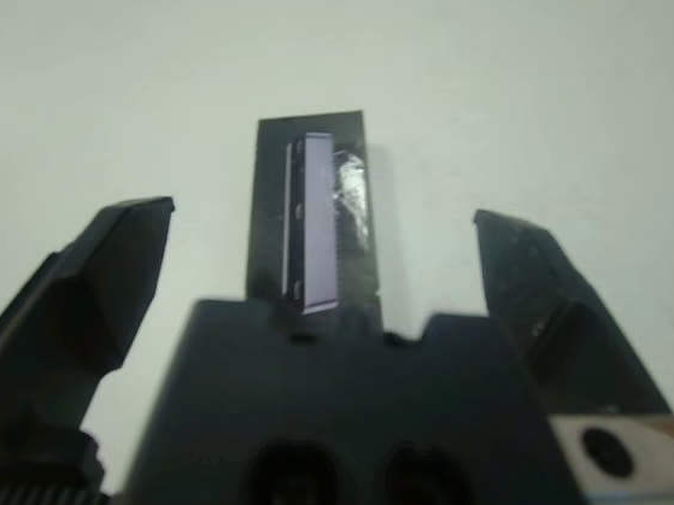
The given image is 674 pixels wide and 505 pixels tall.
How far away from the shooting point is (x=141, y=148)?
21.0 cm

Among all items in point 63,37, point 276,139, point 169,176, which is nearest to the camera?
point 276,139

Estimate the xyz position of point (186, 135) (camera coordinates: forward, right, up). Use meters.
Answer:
(0.212, -0.092, 0.071)

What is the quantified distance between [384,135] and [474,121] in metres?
0.051

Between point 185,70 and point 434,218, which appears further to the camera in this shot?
point 185,70

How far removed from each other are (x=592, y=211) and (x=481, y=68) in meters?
0.108

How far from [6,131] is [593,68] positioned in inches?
14.84

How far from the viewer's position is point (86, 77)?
241 mm

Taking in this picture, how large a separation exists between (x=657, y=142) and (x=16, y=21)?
474 mm

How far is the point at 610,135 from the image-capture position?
0.625 feet

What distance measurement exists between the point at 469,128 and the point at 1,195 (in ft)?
0.914

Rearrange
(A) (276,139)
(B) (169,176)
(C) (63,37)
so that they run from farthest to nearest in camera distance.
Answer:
(C) (63,37), (B) (169,176), (A) (276,139)

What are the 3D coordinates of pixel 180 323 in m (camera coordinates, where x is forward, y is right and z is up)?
(0.165, -0.074, -0.033)

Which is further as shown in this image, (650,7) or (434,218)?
(650,7)

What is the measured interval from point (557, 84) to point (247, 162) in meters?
0.185

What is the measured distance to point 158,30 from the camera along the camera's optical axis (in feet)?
0.843

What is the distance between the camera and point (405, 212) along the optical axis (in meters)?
0.179

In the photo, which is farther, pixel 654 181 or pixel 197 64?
pixel 197 64

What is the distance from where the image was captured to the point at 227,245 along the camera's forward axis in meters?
0.179

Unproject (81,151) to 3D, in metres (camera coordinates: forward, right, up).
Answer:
(0.213, -0.159, 0.063)

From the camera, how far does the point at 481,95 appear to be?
20.8cm

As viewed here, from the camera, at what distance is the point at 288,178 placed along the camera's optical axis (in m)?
0.150

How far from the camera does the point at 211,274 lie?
174 mm
